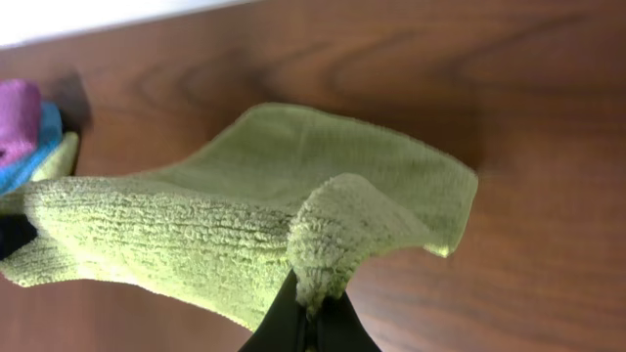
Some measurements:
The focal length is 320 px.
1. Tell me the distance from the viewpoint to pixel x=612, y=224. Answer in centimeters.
It's roughly 21.0 cm from the lens.
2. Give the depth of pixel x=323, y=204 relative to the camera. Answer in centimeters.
It's about 9.3 cm away.
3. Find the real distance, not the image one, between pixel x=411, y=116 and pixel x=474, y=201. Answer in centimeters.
Straight line: 8.7 cm.
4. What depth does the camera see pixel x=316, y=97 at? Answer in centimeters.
Around 31.6 cm.
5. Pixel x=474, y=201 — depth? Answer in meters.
About 0.245 m.
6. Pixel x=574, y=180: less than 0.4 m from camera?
yes
